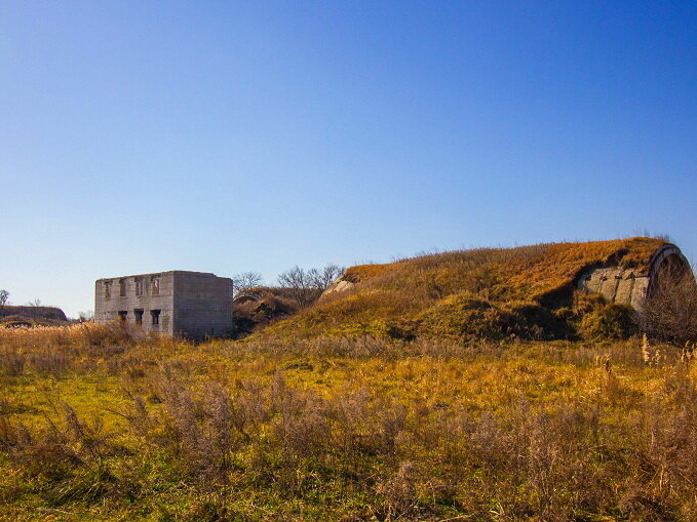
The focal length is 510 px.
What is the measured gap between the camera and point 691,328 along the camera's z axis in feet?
62.6

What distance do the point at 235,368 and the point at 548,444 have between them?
979 cm

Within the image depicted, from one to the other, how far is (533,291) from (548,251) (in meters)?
4.77

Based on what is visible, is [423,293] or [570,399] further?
[423,293]

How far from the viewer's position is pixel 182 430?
5398 mm

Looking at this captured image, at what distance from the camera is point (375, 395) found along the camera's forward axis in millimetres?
8824

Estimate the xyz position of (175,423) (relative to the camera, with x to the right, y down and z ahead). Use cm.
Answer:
(-216, 202, 635)

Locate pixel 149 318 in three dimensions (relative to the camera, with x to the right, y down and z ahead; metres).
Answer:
(-9.20, 2.66, 23.60)

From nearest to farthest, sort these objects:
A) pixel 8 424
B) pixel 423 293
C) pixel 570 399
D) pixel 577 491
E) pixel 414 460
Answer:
pixel 577 491 → pixel 414 460 → pixel 8 424 → pixel 570 399 → pixel 423 293

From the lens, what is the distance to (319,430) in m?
5.65

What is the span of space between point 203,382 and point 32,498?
483cm

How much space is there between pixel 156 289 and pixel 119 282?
3.31m

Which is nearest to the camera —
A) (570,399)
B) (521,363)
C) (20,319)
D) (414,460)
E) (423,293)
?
(414,460)

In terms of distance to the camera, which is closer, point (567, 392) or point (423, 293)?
point (567, 392)

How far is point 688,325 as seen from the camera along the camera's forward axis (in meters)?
19.1

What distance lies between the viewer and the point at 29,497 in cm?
490

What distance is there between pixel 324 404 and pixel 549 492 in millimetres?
3581

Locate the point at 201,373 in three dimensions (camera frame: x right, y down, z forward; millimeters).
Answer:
(-3540, 2727, 12335)

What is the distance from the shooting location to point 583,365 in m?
12.7

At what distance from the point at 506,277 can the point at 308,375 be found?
614 inches

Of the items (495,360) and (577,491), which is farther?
(495,360)

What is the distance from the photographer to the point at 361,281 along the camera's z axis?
101 feet

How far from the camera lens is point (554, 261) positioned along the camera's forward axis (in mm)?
25218
